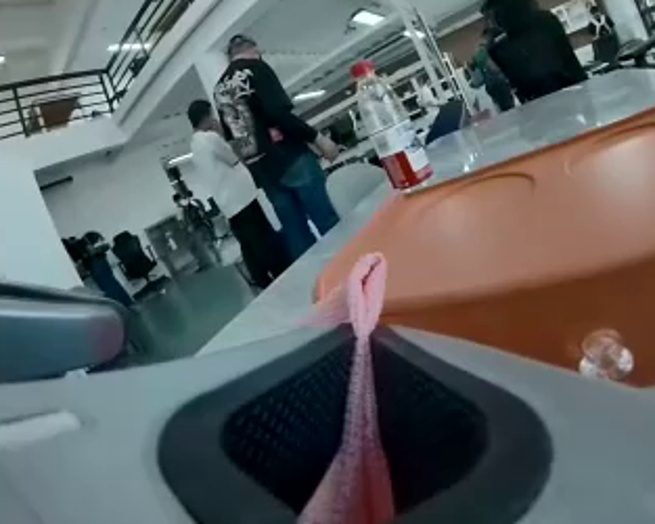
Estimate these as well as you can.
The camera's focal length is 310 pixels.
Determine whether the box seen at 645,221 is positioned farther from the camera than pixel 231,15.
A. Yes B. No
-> B
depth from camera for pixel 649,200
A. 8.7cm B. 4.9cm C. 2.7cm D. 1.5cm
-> A
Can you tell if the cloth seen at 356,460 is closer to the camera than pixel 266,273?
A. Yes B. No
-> A
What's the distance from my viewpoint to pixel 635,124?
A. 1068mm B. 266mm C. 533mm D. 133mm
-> D
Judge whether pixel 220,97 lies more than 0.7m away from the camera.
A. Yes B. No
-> A
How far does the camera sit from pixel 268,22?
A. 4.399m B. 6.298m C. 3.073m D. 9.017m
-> C
